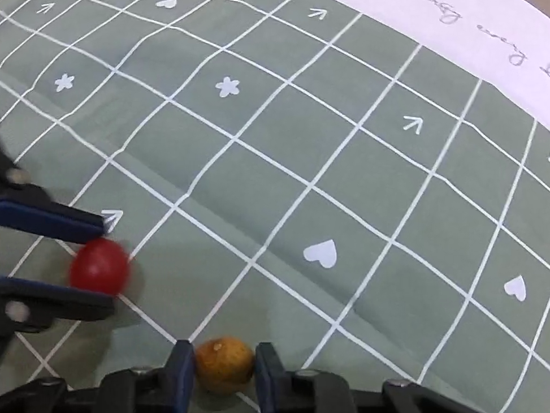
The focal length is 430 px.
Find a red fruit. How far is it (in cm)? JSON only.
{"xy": [101, 267], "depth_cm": 17.0}
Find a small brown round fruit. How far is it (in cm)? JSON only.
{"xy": [224, 362], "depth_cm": 13.9}
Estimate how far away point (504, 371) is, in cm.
16.6
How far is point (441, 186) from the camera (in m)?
0.201
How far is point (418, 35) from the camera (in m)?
0.244
